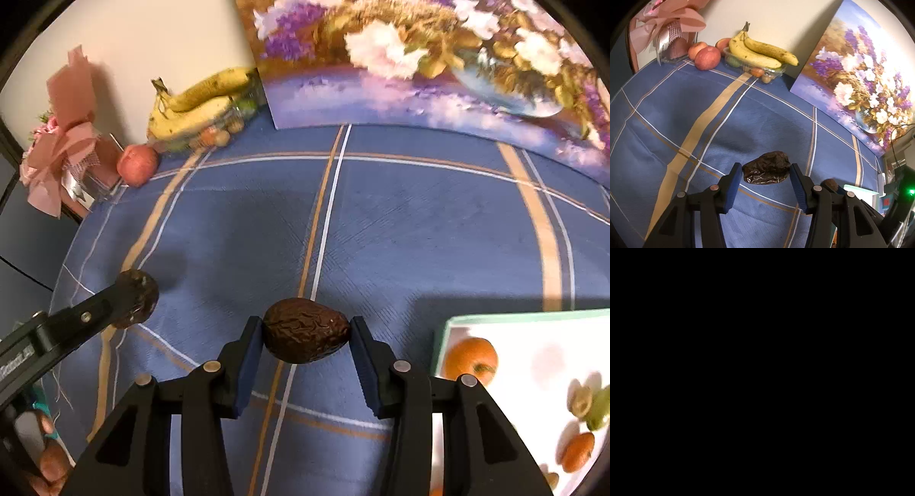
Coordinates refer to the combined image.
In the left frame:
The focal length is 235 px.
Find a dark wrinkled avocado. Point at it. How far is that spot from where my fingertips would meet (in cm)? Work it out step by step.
Where the fingertips would meet: pixel (306, 326), depth ≈ 12.9 cm
Dark wrinkled avocado: pixel (305, 335), depth ≈ 10.6 cm
Forward = object depth - fingertip depth = 10.6 - 12.9 = -2.3 cm
Right of the fingertips ≈ 0.0 cm
Down from the fingertips ≈ -0.2 cm
Total distance = √(forward² + right² + down²) = √((-2.3)² + 0.0² + (-0.2)²) = 2.3 cm
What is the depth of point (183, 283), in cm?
20.2
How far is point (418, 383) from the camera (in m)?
0.063
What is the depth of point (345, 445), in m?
0.115
